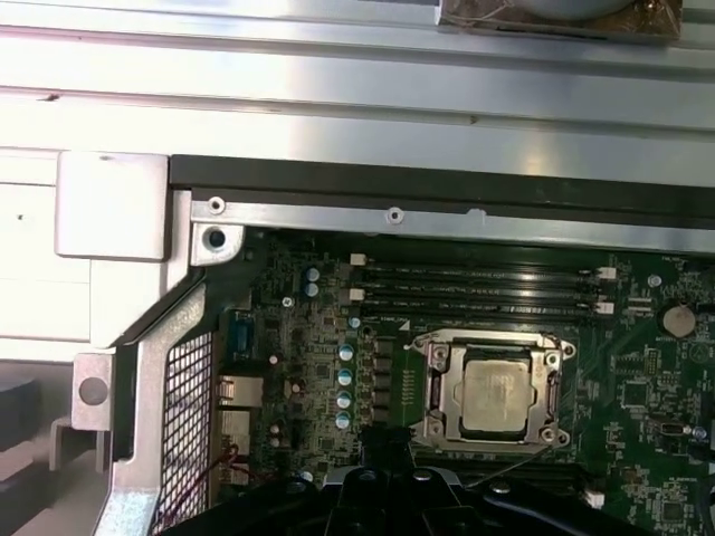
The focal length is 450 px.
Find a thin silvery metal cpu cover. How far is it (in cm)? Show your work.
Position in the image: (491, 340)
Endpoints: (489, 331), (489, 451)
Size in the image = 451 − 331 = 120 px
Real size ≈ 7.5 cm
Depth = focal length × real size / size in the image = 450 × 7.5 / 120 = 28.1 cm
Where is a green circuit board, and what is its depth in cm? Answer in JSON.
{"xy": [636, 391], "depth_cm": 27.7}
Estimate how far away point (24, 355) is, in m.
0.284
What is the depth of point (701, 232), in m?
0.125
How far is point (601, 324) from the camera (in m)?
0.275
